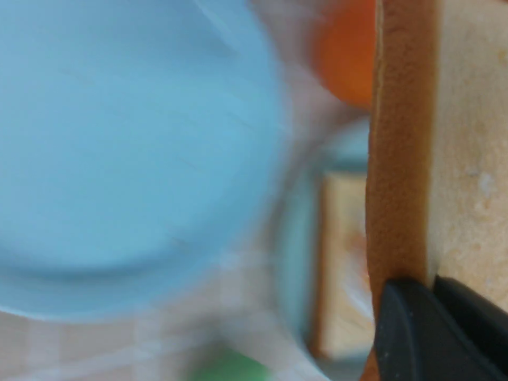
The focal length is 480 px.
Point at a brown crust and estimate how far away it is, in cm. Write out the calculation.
Location: (400, 159)
Edge pixels: (369, 157), (432, 160)
Apparent span = sqrt((432 - 369)**2 + (160 - 157)**2) = 63 px
Real span ~ 1.3 cm
Distance from the camera = focal length * real span / apparent span = 480 * 1.3 / 63 = 9.9 cm
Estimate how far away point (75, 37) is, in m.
0.226
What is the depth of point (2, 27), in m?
0.209
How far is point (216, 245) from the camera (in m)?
0.256
